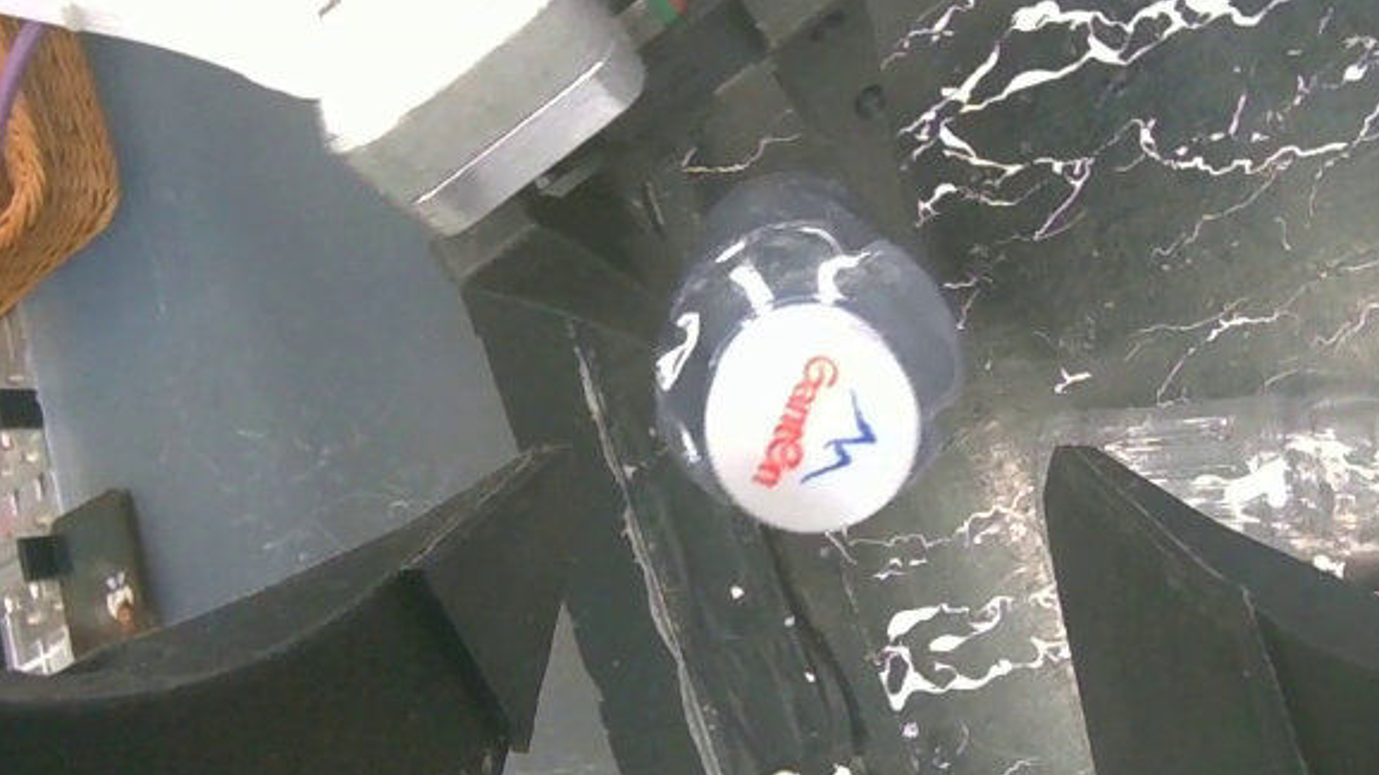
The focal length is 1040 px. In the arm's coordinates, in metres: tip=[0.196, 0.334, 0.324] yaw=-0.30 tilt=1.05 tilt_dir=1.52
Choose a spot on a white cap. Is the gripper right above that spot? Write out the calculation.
White cap: at (809, 420)
Going straight down, the gripper lands at: (815, 462)
Offset right in the picture ≈ 0.000 m
Offset up in the picture ≈ 0.005 m
Picture right, in the arm's axes = (cos(yaw), sin(yaw)) = (cos(-0.30), sin(-0.30)) = (0.955, -0.296)
Picture up, in the arm's axes = (-sin(yaw), cos(yaw)) = (0.296, 0.955)
Move = offset right * picture right + offset up * picture up = 0.000 * (0.955, -0.296) + 0.005 * (0.296, 0.955) = (0.001, 0.005) m
Goal = tip + move = (0.196, 0.334) + (0.001, 0.005) = (0.197, 0.339) m
Length of the move = sqrt(0.001^2 + 0.005^2) = 0.005 m
Lined up (within 0.02 m)? 0.005 < 0.02, so yes
